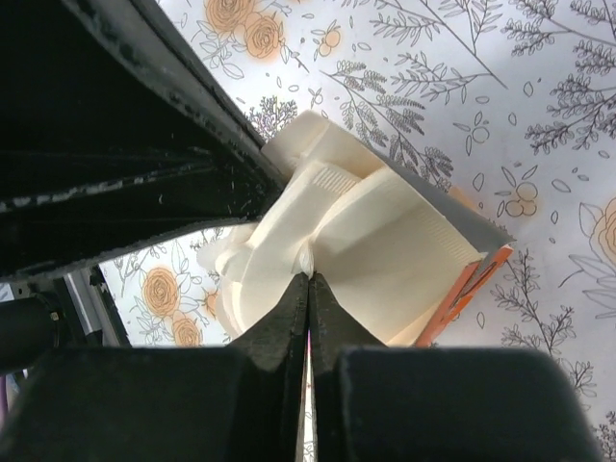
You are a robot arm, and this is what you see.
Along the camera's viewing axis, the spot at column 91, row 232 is 8.9 cm out.
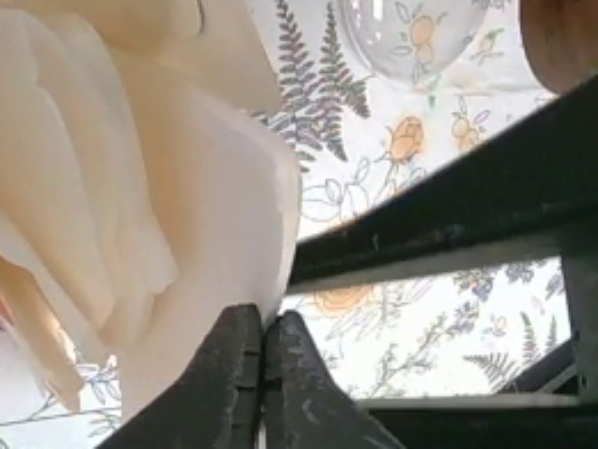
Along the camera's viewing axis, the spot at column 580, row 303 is 17.2 cm out.
